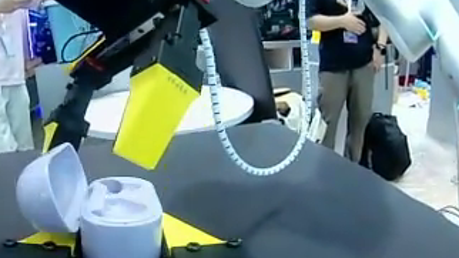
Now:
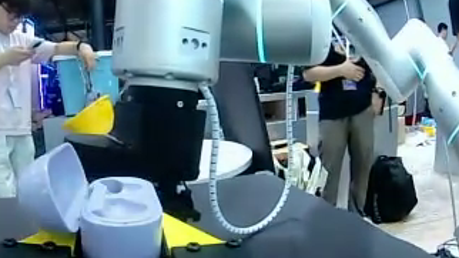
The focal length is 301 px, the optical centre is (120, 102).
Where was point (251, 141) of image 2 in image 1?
[252, 89]
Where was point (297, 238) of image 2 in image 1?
[320, 195]
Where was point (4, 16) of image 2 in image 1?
out of view
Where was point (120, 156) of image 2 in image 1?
moved
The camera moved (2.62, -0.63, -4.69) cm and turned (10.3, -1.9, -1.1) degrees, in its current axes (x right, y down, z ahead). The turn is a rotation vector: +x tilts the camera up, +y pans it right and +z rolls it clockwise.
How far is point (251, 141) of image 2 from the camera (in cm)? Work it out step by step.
In image 1: (252, 89)
Lens distortion: too large to triangulate
Depth ≈ 104.8 cm
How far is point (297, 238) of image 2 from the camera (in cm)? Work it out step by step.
In image 1: (320, 195)
Lens distortion: too large to triangulate
Depth ≈ 32.4 cm
